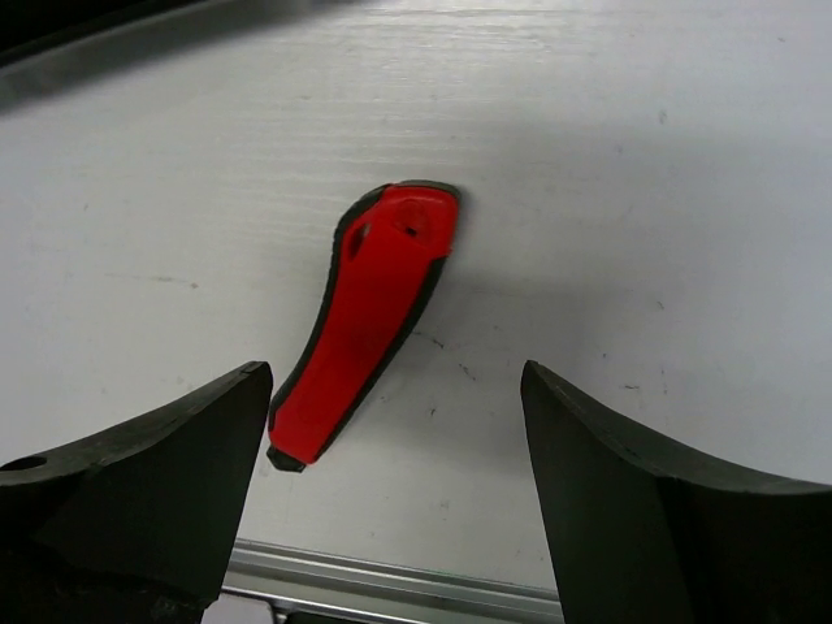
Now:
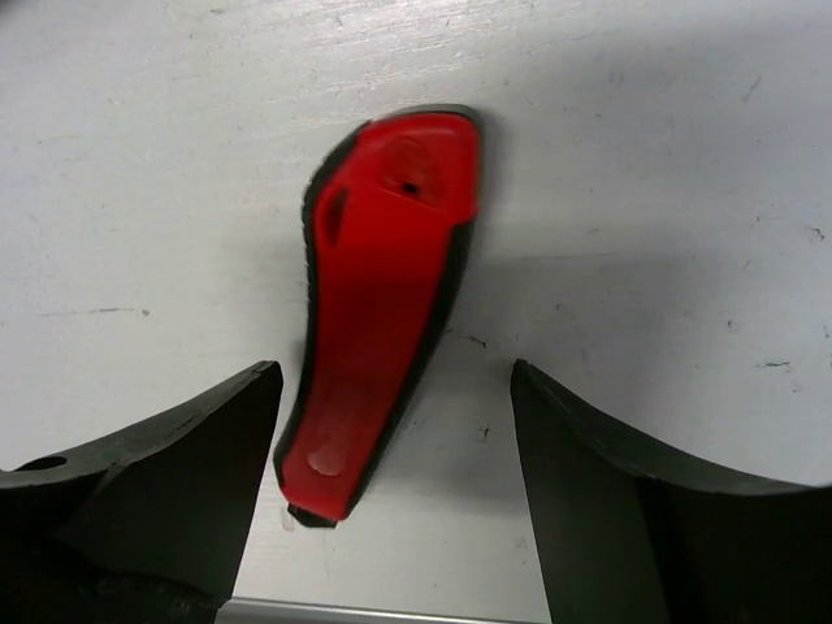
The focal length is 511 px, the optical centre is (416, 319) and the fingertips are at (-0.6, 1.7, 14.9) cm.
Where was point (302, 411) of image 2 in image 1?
[305, 374]
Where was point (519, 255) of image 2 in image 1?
[472, 285]
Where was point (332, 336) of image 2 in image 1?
[340, 322]
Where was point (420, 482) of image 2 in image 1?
[376, 445]
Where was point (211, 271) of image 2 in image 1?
[255, 264]
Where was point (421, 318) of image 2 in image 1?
[402, 319]
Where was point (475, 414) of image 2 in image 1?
[426, 396]
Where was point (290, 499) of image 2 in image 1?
[277, 443]
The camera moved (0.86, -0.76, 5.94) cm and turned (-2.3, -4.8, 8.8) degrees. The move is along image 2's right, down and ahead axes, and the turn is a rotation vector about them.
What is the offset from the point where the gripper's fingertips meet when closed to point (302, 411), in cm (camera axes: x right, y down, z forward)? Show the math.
Match in image 1: (305, 374)
Lens distortion: small
Without the rotation = (305, 374) rotated by (2.3, 4.8, -8.8) degrees = (357, 366)
Shift in x = 357 − 302 = 55 px
Pixels from centre = 357 − 416 = -59 px
Depth = (focal length × move right − pixels from centre × move ahead) ÷ shift = (511 × 0.86 − (-59) × 5.94) ÷ 55 = (439.46 − (-350.46)) ÷ 55 = 789.92 ÷ 55 = 14.4 cm
Right of the camera = (x − centre x) × depth ÷ focal length = (302 − 416) × 14.4 ÷ 511 = -3.2 cm
Down from the camera = (y − centre y) × depth ÷ focal length = (411 − 319) × 14.4 ÷ 511 = 2.6 cm
From the fingertips = (right, down, depth) − fingertips = (-3.2, 2.6, 14.4) − (-0.6, 1.7, 14.9) = (-2.6, 0.9, -0.5) cm
Between the fingers? maybe
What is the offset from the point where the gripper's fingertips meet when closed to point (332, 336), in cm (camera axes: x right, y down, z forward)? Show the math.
Match in image 1: (340, 322)
Lens distortion: small
Without the rotation = (340, 322) rotated by (2.3, 4.8, -8.8) degrees = (383, 310)
Shift in x = 383 − 332 = 51 px
Pixels from centre = 383 − 416 = -33 px
Depth = (focal length × move right − pixels from centre × move ahead) ÷ shift = (511 × 0.86 − (-33) × 5.94) ÷ 51 = (439.46 − (-196.02)) ÷ 51 = 635.48 ÷ 51 = 12.5 cm
Right of the camera = (x − centre x) × depth ÷ focal length = (332 − 416) × 12.5 ÷ 511 = -2.1 cm
Down from the camera = (y − centre y) × depth ÷ focal length = (336 − 319) × 12.5 ÷ 511 = 0.4 cm
From the fingertips = (right, down, depth) − fingertips = (-2.1, 0.4, 12.5) − (-0.6, 1.7, 14.9) = (-1.5, -1.3, -2.4) cm
Between the fingers? no
